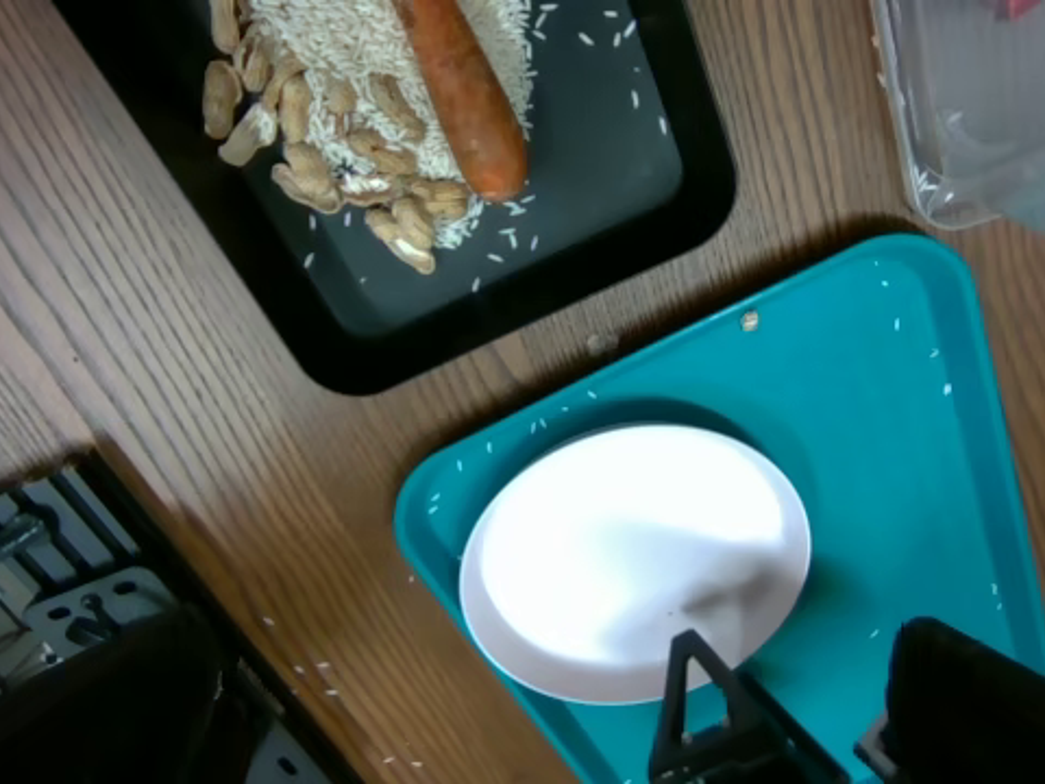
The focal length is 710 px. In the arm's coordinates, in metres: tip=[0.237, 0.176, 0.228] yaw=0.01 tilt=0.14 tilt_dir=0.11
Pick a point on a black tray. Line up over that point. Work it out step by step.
Black tray: pixel (632, 181)
Going straight down, the gripper lands at: (481, 242)
Error right in the picture ≈ 0.064 m
Error up in the picture ≈ 0.024 m
Picture right, in the arm's axes = (cos(yaw), sin(yaw)) = (cos(0.01), sin(0.01)) = (1.000, 0.010)
Picture up, in the arm's axes = (-sin(yaw), cos(yaw)) = (-0.010, 1.000)
Move = error right * picture right + error up * picture up = 0.064 * (1.000, 0.010) + 0.024 * (-0.010, 1.000) = (0.064, 0.025) m
Goal = tip + move = (0.237, 0.176) + (0.064, 0.025) = (0.301, 0.201) m
Distance to move = sqrt(0.064^2 + 0.025^2) = 0.069 m
Lined up already (within 0.02 m)? 0.069 >= 0.02, so no
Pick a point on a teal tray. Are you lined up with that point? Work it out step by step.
Teal tray: pixel (850, 388)
Going straight down, the gripper lands at: (481, 242)
Error right in the picture ≈ 0.183 m
Error up in the picture ≈ -0.078 m
Picture right, in the arm's axes = (cos(yaw), sin(yaw)) = (cos(0.01), sin(0.01)) = (1.000, 0.010)
Picture up, in the arm's axes = (-sin(yaw), cos(yaw)) = (-0.010, 1.000)
Move = error right * picture right + error up * picture up = 0.183 * (1.000, 0.010) + (-0.078) * (-0.010, 1.000) = (0.184, -0.076) m
Goal = tip + move = (0.237, 0.176) + (0.184, -0.076) = (0.421, 0.100) m
Distance to move = sqrt(0.184^2 + (-0.076)^2) = 0.199 m
Lined up (within 0.02 m)? 0.199 >= 0.02, so no
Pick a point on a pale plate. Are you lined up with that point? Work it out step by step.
Pale plate: pixel (636, 543)
Going straight down, the gripper lands at: (481, 242)
Error right in the picture ≈ 0.078 m
Error up in the picture ≈ -0.164 m
Picture right, in the arm's axes = (cos(yaw), sin(yaw)) = (cos(0.01), sin(0.01)) = (1.000, 0.010)
Picture up, in the arm's axes = (-sin(yaw), cos(yaw)) = (-0.010, 1.000)
Move = error right * picture right + error up * picture up = 0.078 * (1.000, 0.010) + (-0.164) * (-0.010, 1.000) = (0.080, -0.163) m
Goal = tip + move = (0.237, 0.176) + (0.080, -0.163) = (0.317, 0.013) m
Distance to move = sqrt(0.080^2 + (-0.163)^2) = 0.182 m
Lined up (within 0.02 m)? 0.182 >= 0.02, so no
